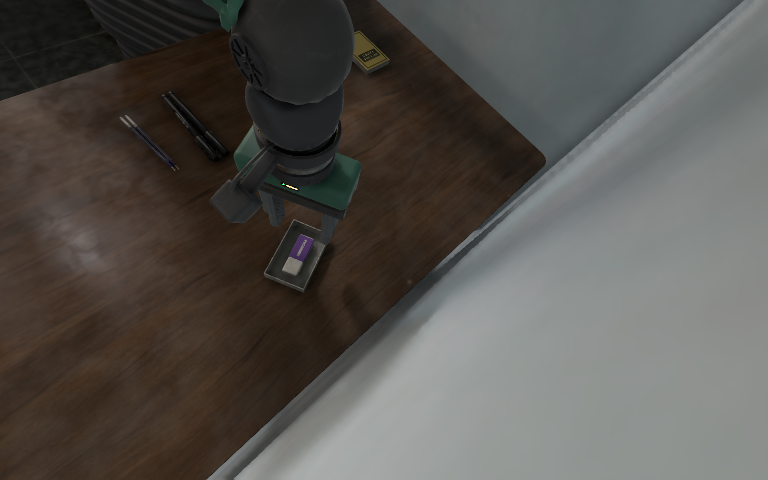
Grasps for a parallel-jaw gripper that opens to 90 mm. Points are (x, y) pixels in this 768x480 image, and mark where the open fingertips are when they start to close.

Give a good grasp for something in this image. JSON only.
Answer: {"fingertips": [[180, 134], [207, 121]]}

